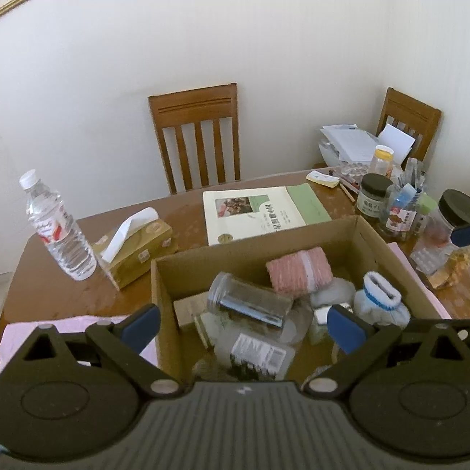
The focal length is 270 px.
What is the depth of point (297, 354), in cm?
32.2
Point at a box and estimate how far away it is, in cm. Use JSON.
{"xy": [159, 289], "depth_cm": 29.7}
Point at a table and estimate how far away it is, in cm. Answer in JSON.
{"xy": [48, 289], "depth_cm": 41.2}
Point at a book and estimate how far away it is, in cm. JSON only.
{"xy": [258, 215], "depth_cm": 50.3}
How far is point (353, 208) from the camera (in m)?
0.547
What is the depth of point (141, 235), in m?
0.425
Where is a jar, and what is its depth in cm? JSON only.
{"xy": [248, 301], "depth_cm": 28.9}
